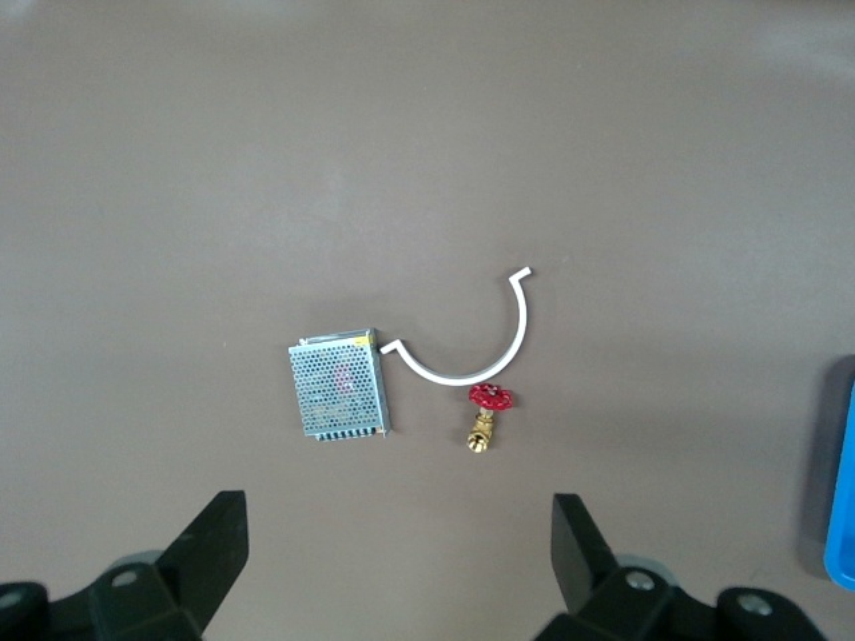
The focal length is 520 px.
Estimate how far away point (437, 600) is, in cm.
66.3
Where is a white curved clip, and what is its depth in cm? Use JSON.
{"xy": [524, 273], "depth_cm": 59.1}
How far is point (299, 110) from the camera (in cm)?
62.5
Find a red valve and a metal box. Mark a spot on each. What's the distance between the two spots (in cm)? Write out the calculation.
Red valve: at (488, 394), depth ≈ 59.8 cm
Metal box: at (337, 366), depth ≈ 61.0 cm
Offset across the image ≈ 17.9 cm
Depth offset = 61.0 - 59.8 = 1.2 cm
Distance = √(offset across the image² + depth offset²) = √(17.9² + 1.2²) = 17.9 cm
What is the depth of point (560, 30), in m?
0.580
